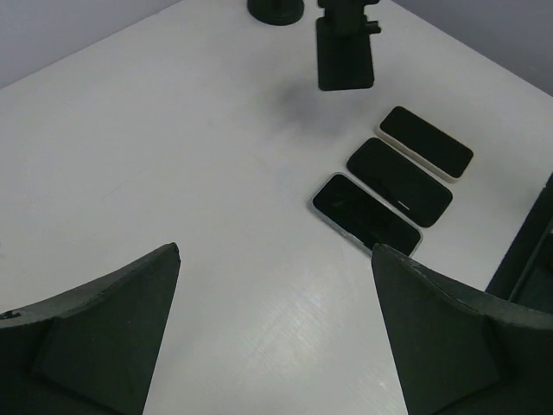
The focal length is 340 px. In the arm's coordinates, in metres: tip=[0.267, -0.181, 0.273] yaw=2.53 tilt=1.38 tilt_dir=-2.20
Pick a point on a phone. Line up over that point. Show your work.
Phone: pixel (411, 190)
Going straight down, the gripper lands at: (248, 339)
Gap right in the image ~ 0.223 m
Gap up in the image ~ 0.203 m
Image right, in the arm's axes = (cos(yaw), sin(yaw)) = (cos(2.53), sin(2.53)) = (-0.819, 0.574)
Image up, in the arm's axes = (-sin(yaw), cos(yaw)) = (-0.574, -0.819)
Move = gap right * image right + gap up * image up = 0.223 * (-0.819, 0.574) + 0.203 * (-0.574, -0.819) = (-0.299, -0.038) m
Goal = tip + move = (0.267, -0.181) + (-0.299, -0.038) = (-0.032, -0.219) m
Distance to move = sqrt((-0.299)**2 + (-0.038)**2) = 0.301 m
Lined up to begin with (within 0.02 m)? 0.301 >= 0.02, so no
